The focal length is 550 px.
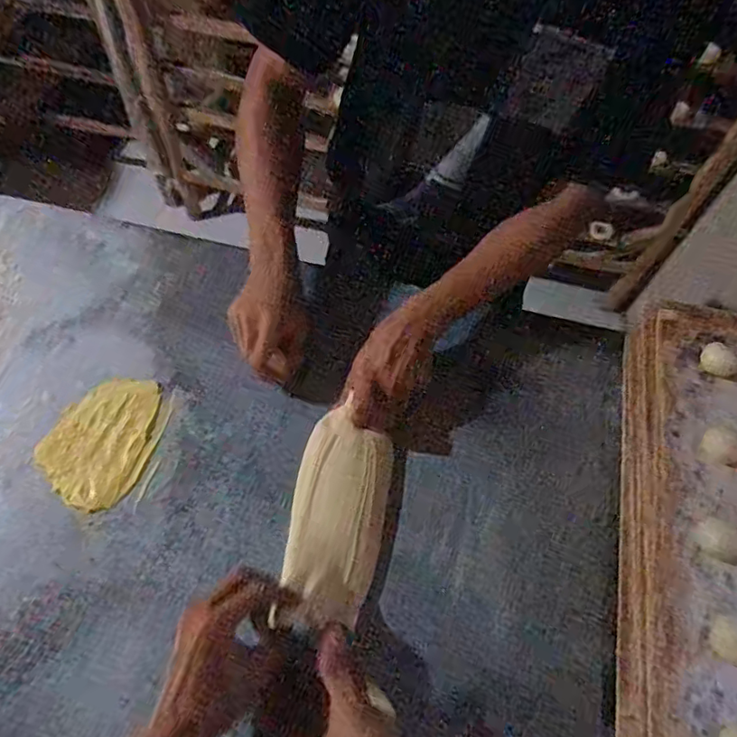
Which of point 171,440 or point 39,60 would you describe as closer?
point 171,440

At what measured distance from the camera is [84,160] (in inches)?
67.28

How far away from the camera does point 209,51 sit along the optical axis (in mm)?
1595

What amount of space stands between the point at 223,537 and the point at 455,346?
1.058ft

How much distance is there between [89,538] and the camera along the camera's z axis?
510mm

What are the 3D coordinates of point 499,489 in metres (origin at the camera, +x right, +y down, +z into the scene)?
(0.138, 0.127, 0.579)

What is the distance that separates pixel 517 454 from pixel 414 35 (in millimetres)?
469

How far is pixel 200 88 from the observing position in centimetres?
164.8

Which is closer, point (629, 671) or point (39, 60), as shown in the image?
point (629, 671)

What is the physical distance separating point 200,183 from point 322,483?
152.9cm

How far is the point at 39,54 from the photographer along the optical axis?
1.516 meters

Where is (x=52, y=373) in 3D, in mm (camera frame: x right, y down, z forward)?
(-339, 5, 588)

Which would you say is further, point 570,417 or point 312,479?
point 570,417

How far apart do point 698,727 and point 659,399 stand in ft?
0.920

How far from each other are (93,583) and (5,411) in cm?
20.9

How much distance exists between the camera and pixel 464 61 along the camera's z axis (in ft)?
1.964

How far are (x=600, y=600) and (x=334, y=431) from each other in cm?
29.9

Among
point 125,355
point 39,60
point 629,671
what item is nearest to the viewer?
point 629,671

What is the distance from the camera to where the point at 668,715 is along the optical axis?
1.354 ft

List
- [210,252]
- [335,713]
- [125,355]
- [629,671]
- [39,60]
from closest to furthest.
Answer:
1. [335,713]
2. [629,671]
3. [125,355]
4. [210,252]
5. [39,60]

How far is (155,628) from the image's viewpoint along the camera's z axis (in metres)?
0.478

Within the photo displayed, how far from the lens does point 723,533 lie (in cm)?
47.2

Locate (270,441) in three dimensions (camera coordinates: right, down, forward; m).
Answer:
(-0.103, 0.077, 0.577)
